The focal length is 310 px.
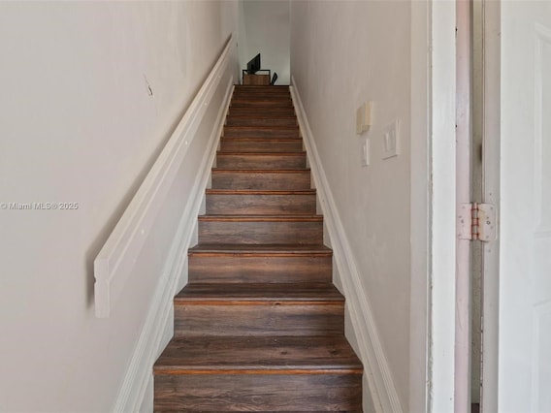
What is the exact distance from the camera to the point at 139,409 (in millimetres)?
994

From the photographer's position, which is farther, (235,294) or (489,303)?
(235,294)

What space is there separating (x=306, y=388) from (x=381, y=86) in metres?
1.11

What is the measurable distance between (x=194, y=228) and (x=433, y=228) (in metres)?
1.28

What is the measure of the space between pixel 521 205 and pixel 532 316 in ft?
0.86

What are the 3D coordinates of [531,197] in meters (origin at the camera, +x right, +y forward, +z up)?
(0.59, 0.74, 0.02)

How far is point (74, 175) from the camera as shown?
69cm

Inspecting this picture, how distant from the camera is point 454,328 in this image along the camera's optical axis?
0.79m

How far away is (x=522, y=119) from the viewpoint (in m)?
0.73

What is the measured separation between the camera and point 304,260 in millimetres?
1606

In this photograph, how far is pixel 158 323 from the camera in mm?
1191

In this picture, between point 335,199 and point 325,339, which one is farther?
point 335,199

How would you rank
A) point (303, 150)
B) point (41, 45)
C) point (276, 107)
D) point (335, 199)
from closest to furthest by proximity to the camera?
point (41, 45) < point (335, 199) < point (303, 150) < point (276, 107)

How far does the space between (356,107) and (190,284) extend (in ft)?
3.76

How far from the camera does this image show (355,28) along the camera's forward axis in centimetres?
133

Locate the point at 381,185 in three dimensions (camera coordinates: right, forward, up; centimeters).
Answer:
(36, 107, 7)

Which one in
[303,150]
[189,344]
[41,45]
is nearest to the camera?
[41,45]

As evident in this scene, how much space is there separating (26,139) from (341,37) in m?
1.44

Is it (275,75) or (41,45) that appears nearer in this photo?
(41,45)

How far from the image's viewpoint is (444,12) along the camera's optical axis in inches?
30.8

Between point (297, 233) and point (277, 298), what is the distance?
0.54m

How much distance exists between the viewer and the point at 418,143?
83cm

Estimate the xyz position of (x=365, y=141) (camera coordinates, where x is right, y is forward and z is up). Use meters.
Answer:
(0.35, 1.21, 0.25)
